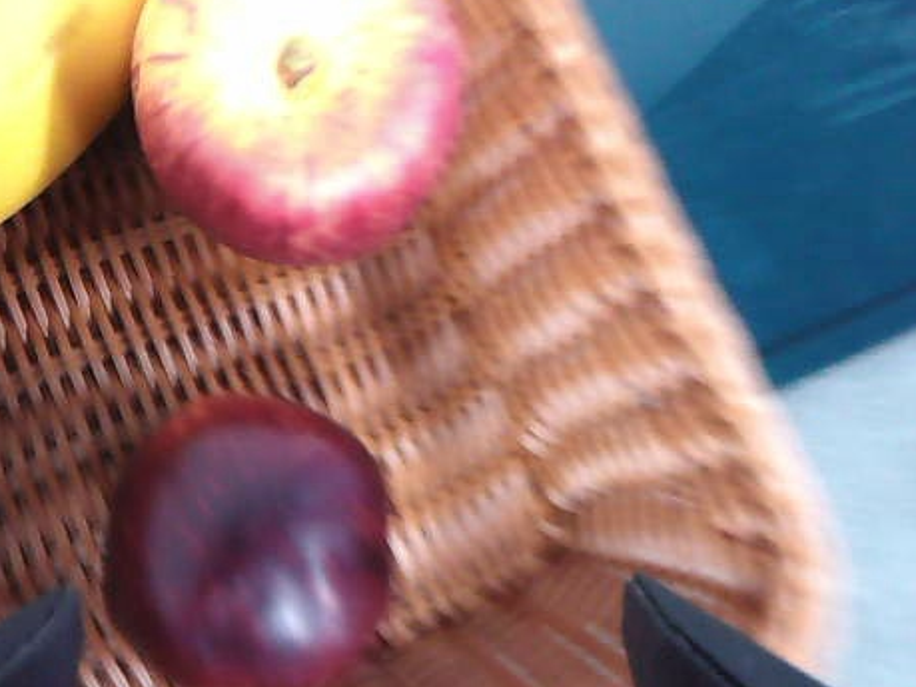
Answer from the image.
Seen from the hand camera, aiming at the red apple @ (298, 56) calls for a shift up.
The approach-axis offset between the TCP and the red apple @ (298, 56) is 7.7 centimetres.
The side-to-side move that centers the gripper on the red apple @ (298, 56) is 1.2 centimetres to the left.
